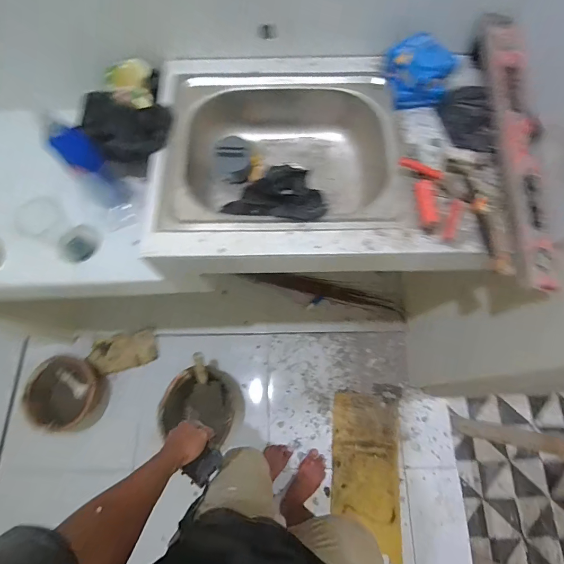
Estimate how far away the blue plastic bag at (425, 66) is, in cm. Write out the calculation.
Opposite edges: (421, 33), (421, 107)
Physical span ≈ 15.6 cm
Span in the image = 107 - 33 = 74 px
Focal length ≈ 340 px
Depth = focal length · physical span / span in the image = 340 · 15.6 / 74 = 71.7 cm
